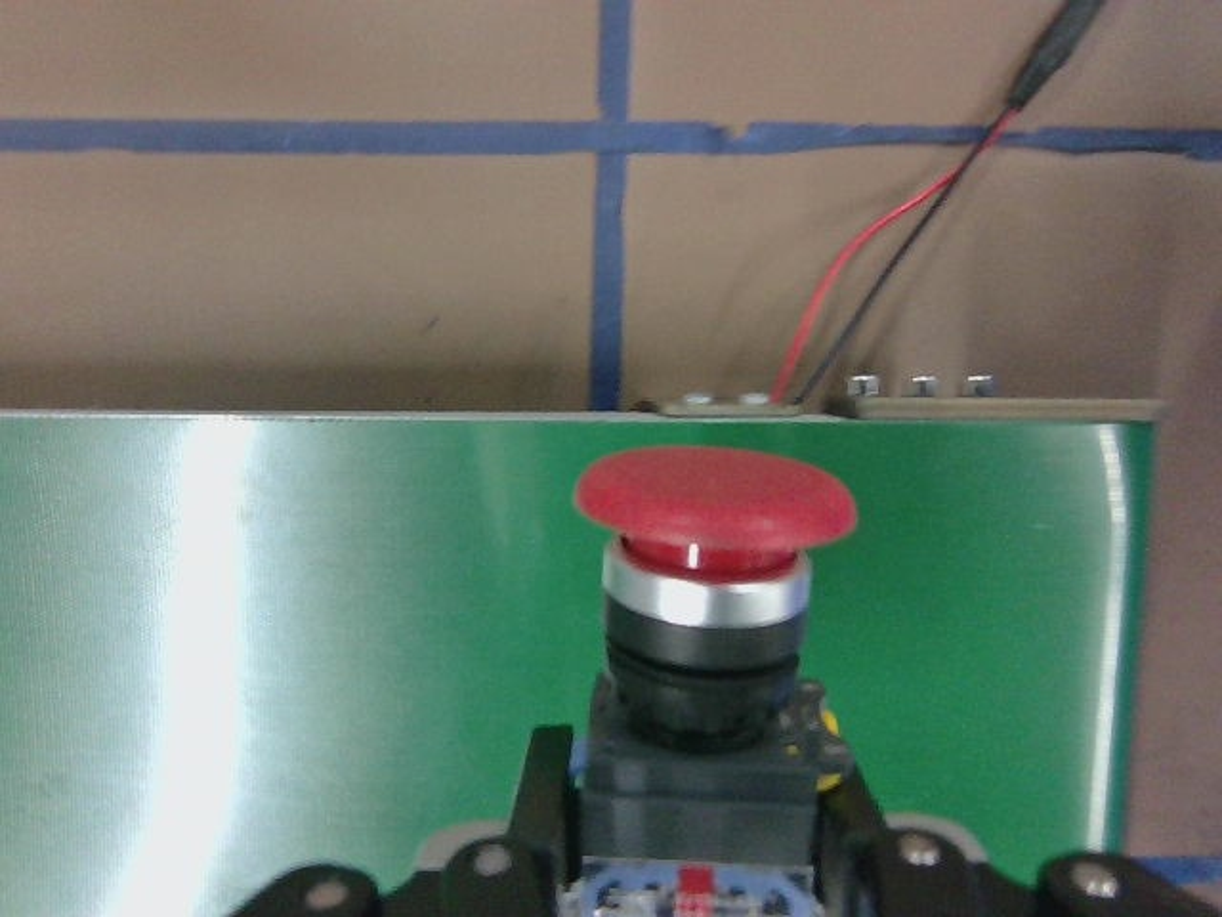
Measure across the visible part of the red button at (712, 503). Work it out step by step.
Real size ≈ 4.4 cm
Edge pixels: (575, 498), (855, 510)
Size in pixels = √((855 − 575)² + (510 − 498)²) = 280 px
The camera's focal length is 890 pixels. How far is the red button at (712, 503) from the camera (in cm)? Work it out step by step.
Distance from the camera = focal length × real size ÷ size in pixels = 890 × 4.4 ÷ 280 = 14.0 cm
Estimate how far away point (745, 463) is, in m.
0.15
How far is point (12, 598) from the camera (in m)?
0.22
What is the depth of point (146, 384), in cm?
28.4
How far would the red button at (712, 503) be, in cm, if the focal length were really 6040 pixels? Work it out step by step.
Distance from the camera = focal length × real size ÷ size in pixels = 6040 × 4.4 ÷ 280 = 94.9 cm
